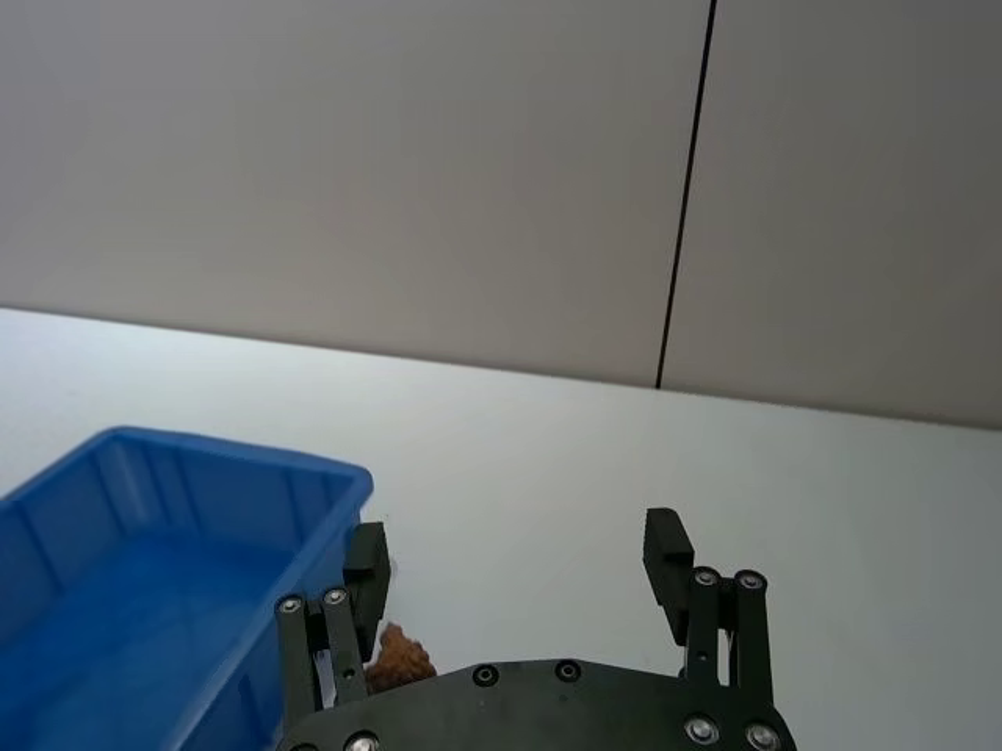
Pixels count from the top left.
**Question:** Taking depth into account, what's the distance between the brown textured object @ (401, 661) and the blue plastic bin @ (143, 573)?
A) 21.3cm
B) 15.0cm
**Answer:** A

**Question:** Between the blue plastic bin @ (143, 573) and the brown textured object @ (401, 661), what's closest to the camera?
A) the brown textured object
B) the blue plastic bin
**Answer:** A

